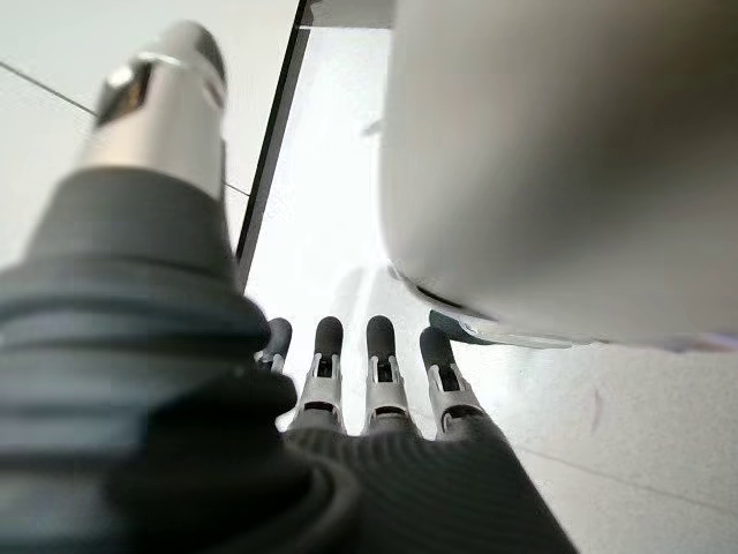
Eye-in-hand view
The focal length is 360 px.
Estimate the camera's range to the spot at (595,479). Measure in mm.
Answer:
565 millimeters
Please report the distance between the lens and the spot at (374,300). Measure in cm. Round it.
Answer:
68 centimeters
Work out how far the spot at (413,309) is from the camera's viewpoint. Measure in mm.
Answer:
662 millimeters
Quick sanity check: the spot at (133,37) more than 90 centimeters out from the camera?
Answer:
no
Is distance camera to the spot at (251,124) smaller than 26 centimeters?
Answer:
no
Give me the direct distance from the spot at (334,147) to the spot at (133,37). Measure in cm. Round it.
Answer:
39 centimeters
